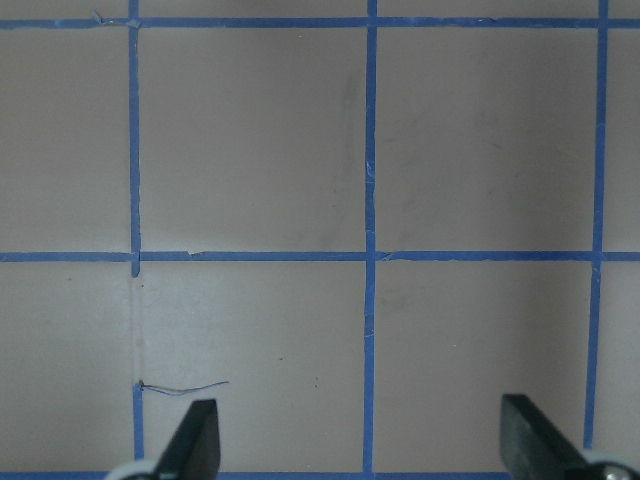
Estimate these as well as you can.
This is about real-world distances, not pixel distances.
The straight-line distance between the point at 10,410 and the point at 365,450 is 38.5 cm.
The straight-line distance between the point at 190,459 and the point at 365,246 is 38.3 cm.
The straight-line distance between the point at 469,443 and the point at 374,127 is 35.2 cm.
